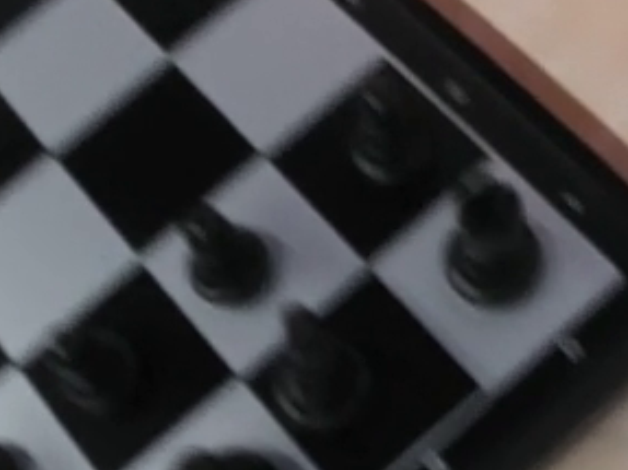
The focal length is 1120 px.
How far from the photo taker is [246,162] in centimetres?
21.8

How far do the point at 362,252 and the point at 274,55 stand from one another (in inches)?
1.86

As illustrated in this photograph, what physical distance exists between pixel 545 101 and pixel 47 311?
0.362 feet

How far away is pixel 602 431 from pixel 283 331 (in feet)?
0.21

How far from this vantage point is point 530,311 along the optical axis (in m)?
0.20

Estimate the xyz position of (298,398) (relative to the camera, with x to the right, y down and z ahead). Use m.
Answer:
(-0.003, 0.029, 0.194)

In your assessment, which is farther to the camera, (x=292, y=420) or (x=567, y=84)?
(x=567, y=84)

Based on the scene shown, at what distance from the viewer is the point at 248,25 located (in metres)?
0.23

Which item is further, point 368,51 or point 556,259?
point 368,51

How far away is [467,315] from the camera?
0.20 meters

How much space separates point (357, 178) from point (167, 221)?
3.8 cm

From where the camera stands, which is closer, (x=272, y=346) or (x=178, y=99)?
(x=272, y=346)

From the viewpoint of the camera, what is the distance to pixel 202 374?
0.20 m

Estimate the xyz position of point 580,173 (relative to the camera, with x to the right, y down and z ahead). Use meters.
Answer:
(0.050, -0.012, 0.206)

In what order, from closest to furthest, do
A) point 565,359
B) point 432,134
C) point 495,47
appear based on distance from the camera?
1. point 565,359
2. point 432,134
3. point 495,47

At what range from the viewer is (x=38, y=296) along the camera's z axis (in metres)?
0.21

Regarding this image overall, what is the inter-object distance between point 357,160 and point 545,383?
2.17 inches

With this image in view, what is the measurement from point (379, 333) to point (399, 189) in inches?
1.12

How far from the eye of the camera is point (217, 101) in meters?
0.22

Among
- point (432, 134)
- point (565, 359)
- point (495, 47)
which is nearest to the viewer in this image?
point (565, 359)

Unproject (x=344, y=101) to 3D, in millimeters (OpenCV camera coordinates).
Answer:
(6, -26, 220)

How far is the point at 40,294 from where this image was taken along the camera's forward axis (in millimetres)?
214

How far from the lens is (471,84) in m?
0.22
